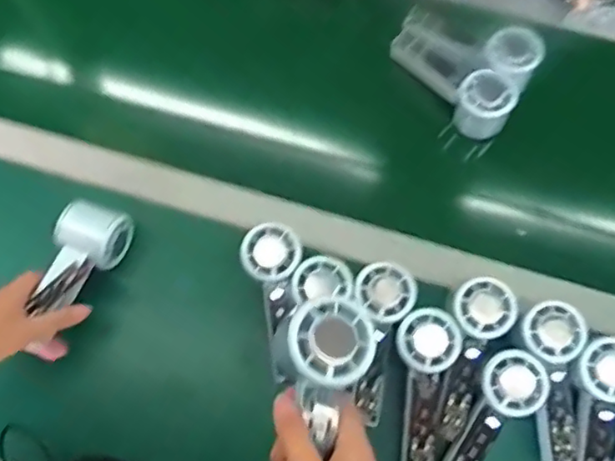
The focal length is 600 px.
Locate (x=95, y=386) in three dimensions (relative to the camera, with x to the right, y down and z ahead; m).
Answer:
(-0.248, 0.182, 0.696)

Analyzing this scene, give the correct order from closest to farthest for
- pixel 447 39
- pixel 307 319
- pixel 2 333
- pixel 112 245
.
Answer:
pixel 307 319
pixel 2 333
pixel 112 245
pixel 447 39

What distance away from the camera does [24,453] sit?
546 millimetres

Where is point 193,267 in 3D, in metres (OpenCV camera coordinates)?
(-0.137, 0.044, 0.713)

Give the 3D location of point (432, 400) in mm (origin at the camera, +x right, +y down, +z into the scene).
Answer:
(116, 160, 569)

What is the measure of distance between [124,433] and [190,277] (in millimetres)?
194

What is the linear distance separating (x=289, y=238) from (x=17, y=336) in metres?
0.261

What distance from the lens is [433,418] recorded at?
1.838 ft

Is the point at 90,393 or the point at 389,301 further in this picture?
the point at 90,393

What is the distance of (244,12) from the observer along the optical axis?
108.9 centimetres

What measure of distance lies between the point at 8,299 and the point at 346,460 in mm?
354

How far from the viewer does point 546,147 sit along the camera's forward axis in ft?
3.027

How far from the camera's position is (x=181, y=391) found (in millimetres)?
706

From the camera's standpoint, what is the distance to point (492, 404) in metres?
0.549

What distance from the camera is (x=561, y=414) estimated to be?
22.06 inches

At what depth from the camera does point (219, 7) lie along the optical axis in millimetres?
1093

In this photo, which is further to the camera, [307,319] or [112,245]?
[112,245]

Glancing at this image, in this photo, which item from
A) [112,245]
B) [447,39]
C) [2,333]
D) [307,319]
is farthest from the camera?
[447,39]

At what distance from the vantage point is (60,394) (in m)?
0.686

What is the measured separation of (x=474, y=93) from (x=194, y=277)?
1.231ft

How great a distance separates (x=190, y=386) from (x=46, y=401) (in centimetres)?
16.3

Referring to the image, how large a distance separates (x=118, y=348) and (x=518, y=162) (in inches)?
25.72

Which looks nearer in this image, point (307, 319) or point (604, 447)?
point (307, 319)
